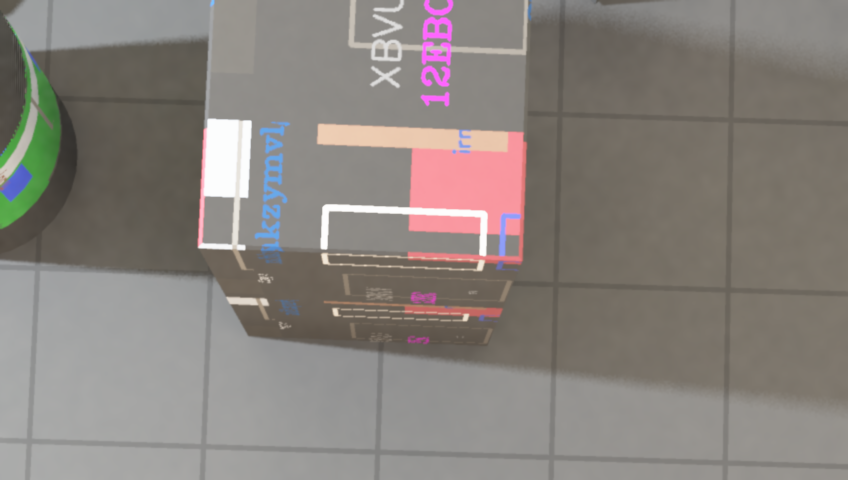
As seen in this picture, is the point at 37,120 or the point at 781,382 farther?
the point at 781,382

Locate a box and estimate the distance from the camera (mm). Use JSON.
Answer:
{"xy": [366, 165], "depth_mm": 590}

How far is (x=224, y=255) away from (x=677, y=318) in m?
0.233

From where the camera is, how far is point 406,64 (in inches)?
23.34

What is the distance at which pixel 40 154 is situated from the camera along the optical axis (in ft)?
2.404

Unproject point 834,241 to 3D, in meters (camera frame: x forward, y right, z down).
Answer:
(0.803, 0.120, 0.000)

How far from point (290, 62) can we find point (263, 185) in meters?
0.027

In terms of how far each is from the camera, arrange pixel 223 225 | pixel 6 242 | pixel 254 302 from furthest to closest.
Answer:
pixel 6 242 → pixel 254 302 → pixel 223 225

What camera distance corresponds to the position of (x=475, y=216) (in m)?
0.589

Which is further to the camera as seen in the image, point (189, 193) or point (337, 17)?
point (189, 193)

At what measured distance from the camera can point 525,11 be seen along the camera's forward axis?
0.595 m

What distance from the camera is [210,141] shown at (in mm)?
590

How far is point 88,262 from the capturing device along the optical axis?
80.0 centimetres

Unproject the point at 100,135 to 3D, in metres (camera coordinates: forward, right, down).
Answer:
(0.804, -0.095, -0.031)

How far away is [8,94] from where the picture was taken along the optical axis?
0.665 metres

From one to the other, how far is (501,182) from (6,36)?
0.145 meters

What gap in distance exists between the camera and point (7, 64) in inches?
26.13

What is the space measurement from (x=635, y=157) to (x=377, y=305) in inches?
5.50
